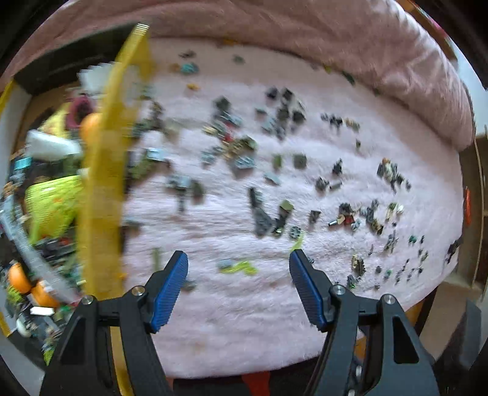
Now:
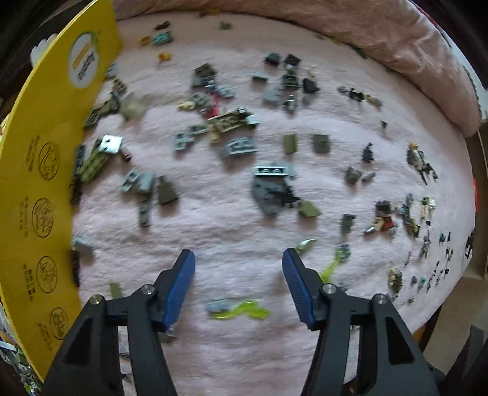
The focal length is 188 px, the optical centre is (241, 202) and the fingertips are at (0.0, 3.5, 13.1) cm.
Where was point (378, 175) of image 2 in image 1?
[344, 184]
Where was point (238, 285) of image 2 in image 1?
[239, 250]
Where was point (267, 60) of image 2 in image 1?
[268, 94]
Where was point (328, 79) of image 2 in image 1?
[314, 108]
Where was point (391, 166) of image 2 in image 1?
[359, 177]
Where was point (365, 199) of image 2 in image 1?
[331, 201]
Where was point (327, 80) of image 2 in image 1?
[313, 109]
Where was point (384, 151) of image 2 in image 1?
[355, 165]
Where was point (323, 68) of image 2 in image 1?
[312, 98]
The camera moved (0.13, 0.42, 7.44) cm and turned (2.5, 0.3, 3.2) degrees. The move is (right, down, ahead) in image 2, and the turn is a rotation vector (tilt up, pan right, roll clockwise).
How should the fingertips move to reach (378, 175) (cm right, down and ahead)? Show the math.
In image 1: (344, 184)
Lens distortion: too large to triangulate
Estimated depth ≈ 14.2 cm
Right of the camera ≈ 13.0 cm
Down from the camera ≈ -2.6 cm
Offset = (right, down, depth) - fingertips = (13.0, -2.6, 14.2) - (0.0, 3.5, 13.1) = (13.0, -6.1, 1.1) cm
If I closed now, would that point be between the fingertips? no
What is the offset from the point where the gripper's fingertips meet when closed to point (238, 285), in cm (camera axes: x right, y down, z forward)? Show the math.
In image 1: (239, 250)
Lens distortion: too large to triangulate
Estimated depth ≈ 11.3 cm
Right of the camera ≈ -0.2 cm
Down from the camera ≈ 5.3 cm
Offset = (right, down, depth) - fingertips = (-0.2, 5.3, 11.3) - (0.0, 3.5, 13.1) = (-0.2, 1.8, -1.8) cm
If I closed now, would that point be between the fingertips? maybe
